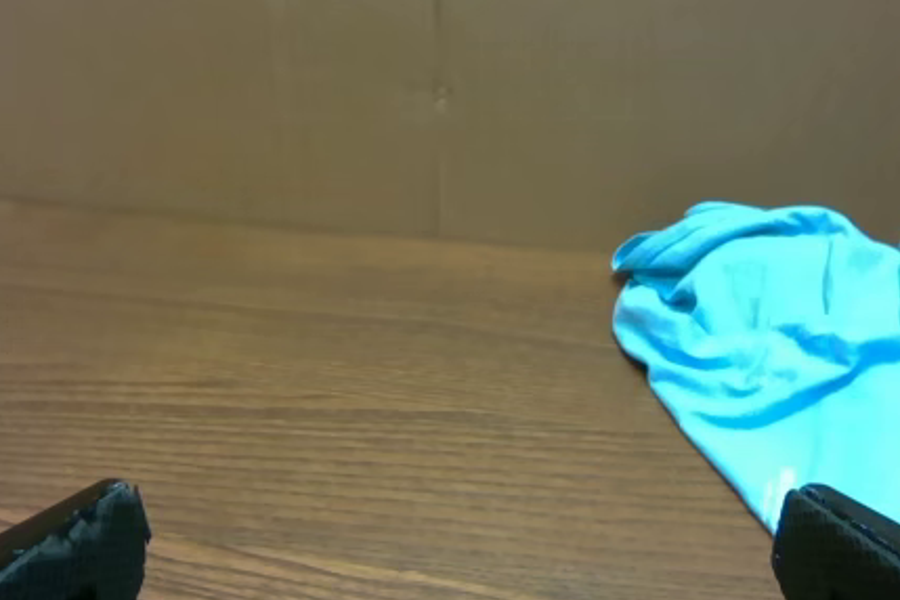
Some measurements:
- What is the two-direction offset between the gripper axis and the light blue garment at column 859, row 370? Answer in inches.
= 8.9 right, 5.5 down
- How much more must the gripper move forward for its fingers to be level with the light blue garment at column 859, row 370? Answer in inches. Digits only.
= 10.1
